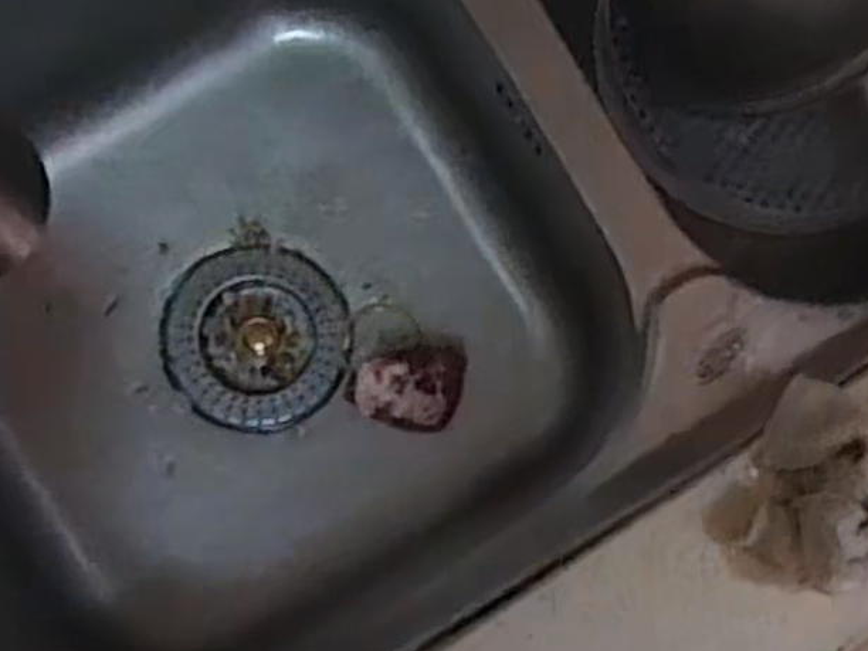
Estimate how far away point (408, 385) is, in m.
0.617
